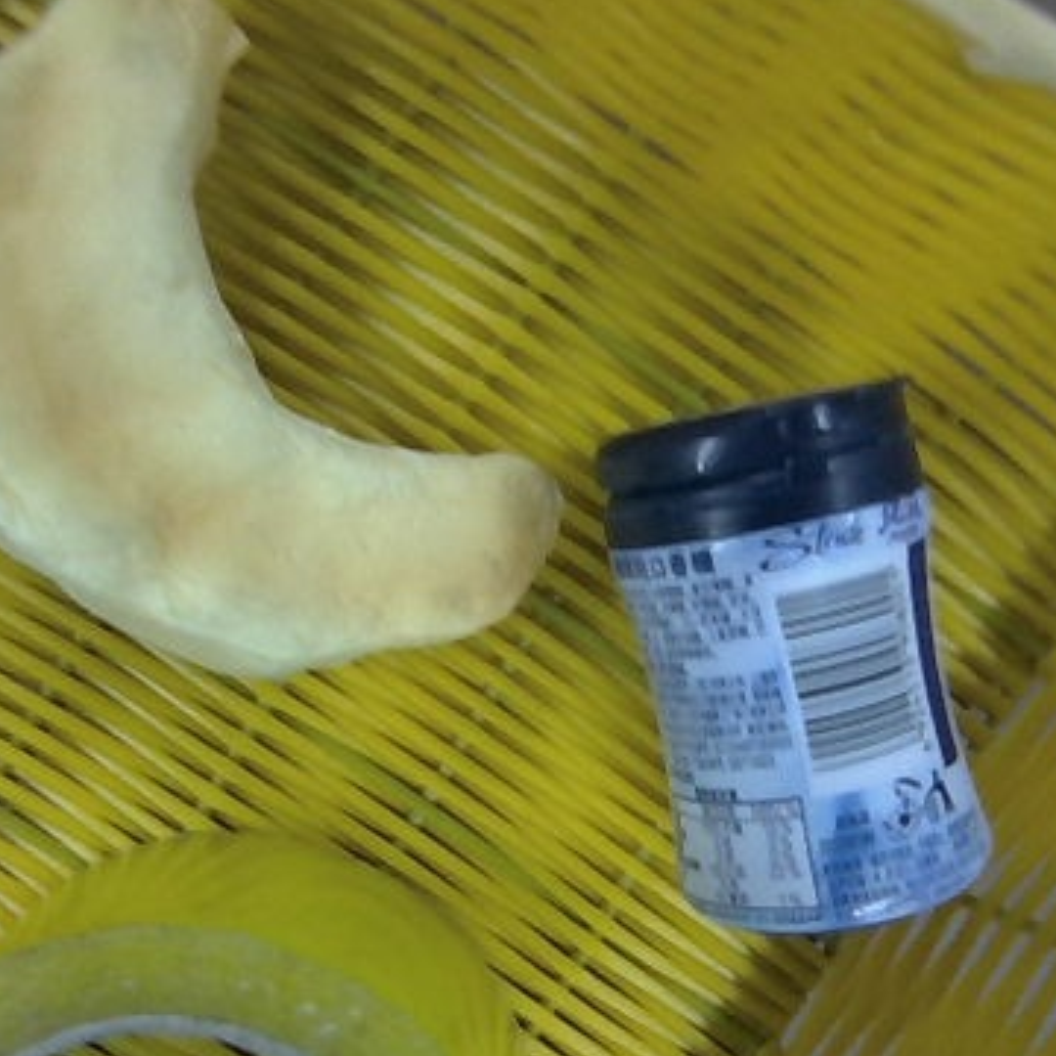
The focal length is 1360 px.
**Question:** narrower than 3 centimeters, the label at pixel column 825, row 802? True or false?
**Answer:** False.

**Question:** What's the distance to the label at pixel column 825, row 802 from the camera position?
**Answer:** 197 millimeters.

